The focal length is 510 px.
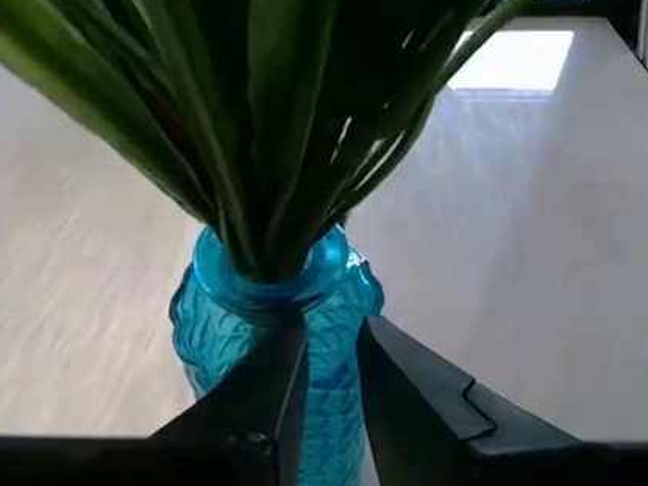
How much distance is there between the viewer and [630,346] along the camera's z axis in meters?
0.259

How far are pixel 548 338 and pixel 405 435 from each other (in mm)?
212

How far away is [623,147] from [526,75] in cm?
11.7

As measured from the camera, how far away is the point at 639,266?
0.297 m

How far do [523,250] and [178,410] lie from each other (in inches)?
8.36

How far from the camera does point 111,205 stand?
0.334m

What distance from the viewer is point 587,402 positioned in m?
0.237

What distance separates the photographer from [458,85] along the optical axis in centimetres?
44.6

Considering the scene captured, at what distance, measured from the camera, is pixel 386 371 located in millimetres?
85

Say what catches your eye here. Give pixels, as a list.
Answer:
- blue vase [327,341]

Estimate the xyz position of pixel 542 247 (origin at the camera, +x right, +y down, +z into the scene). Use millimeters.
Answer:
(128, 3, 307)

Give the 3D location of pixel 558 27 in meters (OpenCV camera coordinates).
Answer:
(0.234, -0.217, 0.528)

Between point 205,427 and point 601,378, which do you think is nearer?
point 205,427

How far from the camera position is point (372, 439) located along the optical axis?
94 millimetres

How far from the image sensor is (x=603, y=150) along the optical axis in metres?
0.377

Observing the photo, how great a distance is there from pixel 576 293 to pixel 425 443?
9.71 inches

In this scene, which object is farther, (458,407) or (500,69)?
(500,69)

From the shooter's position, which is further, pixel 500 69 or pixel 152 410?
pixel 500 69
